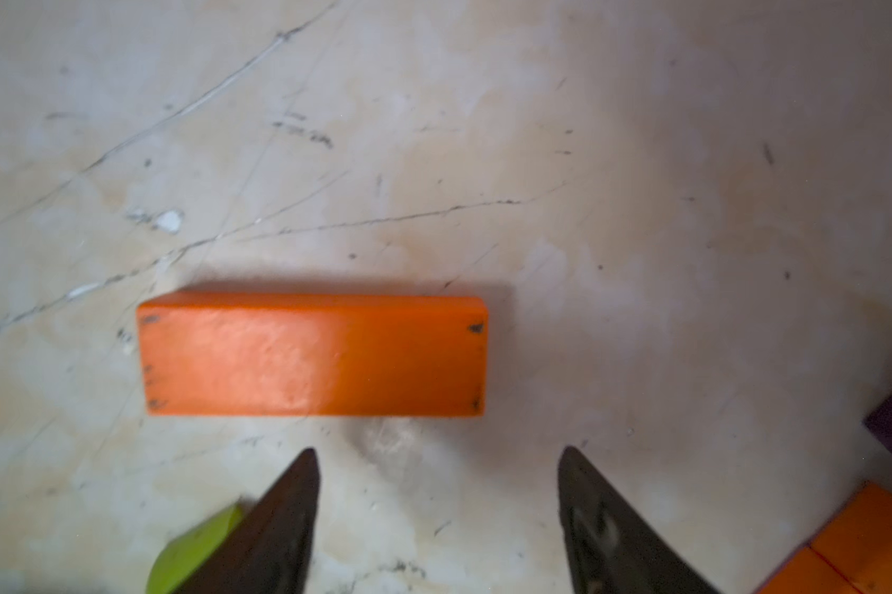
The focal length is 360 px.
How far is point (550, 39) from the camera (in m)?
0.097
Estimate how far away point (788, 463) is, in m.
0.118
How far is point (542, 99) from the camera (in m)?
0.099
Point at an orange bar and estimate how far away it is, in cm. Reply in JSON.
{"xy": [239, 354], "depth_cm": 9.1}
